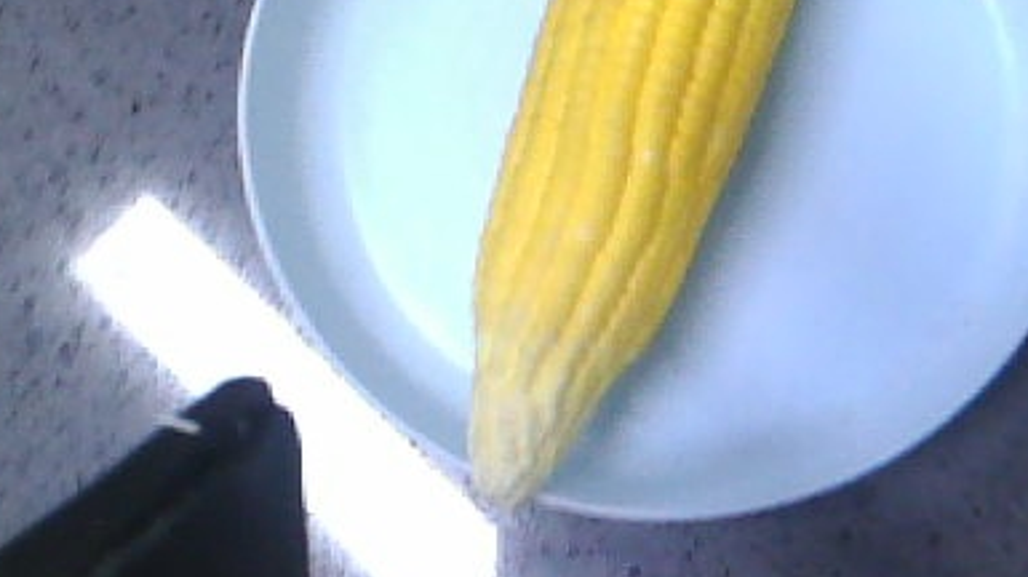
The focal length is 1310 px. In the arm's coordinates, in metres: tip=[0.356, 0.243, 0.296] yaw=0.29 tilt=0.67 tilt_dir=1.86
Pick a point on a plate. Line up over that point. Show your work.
Plate: at (895, 220)
Going straight down, the gripper lands at: (713, 502)
Offset right in the picture ~ 0.043 m
Offset up in the picture ~ 0.059 m
Picture right, in the arm's axes = (cos(yaw), sin(yaw)) = (cos(0.29), sin(0.29)) = (0.958, 0.286)
Picture up, in the arm's axes = (-sin(yaw), cos(yaw)) = (-0.286, 0.958)
Move = offset right * picture right + offset up * picture up = 0.043 * (0.958, 0.286) + 0.059 * (-0.286, 0.958) = (0.024, 0.069) m
Target = tip + move = (0.356, 0.243) + (0.024, 0.069) = (0.380, 0.312) m
Length of the move = sqrt(0.024**2 + 0.069**2) = 0.073 m
Already lined up (within 0.02 m)? 0.073 >= 0.02, so no
